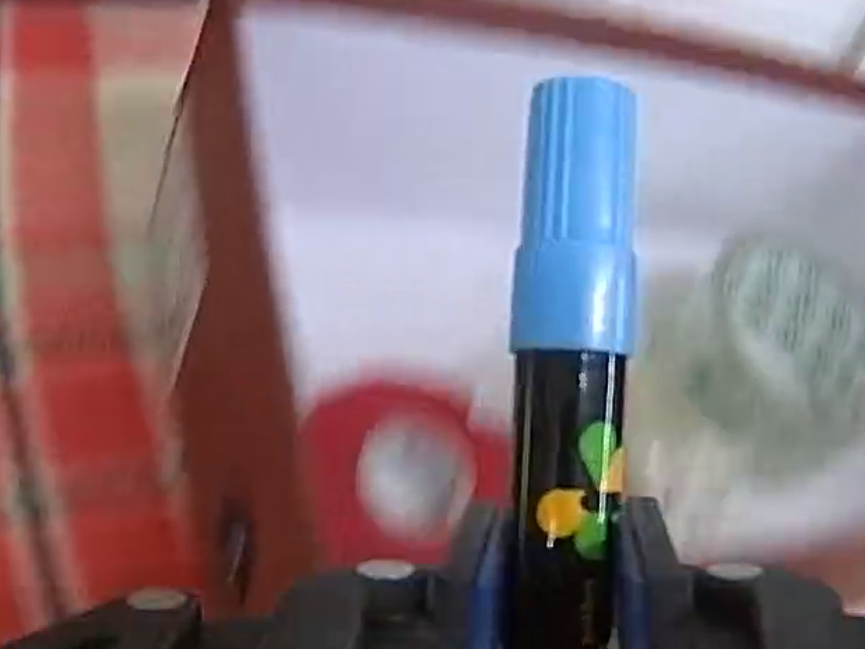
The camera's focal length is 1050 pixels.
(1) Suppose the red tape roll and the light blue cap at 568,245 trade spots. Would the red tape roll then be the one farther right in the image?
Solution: yes
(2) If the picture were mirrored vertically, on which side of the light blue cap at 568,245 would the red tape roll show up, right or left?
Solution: left
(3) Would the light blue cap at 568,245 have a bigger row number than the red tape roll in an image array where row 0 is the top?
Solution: no
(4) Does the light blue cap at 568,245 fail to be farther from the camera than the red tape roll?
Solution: yes
